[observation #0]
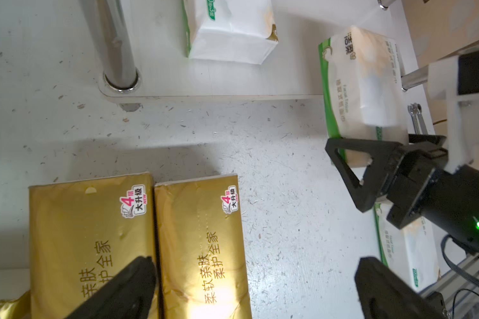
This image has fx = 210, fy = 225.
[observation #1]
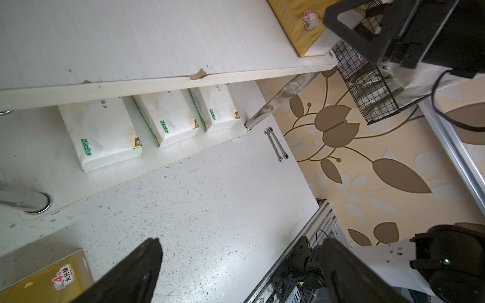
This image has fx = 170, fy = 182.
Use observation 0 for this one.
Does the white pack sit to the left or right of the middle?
Right.
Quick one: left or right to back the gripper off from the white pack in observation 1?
Right.
